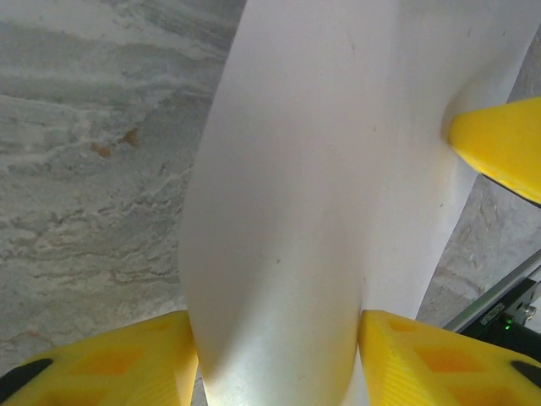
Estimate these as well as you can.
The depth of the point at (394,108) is 5in.
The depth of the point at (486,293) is 12in.
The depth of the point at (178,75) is 3in.
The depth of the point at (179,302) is 4in.
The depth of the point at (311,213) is 4in.
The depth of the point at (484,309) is 12in.
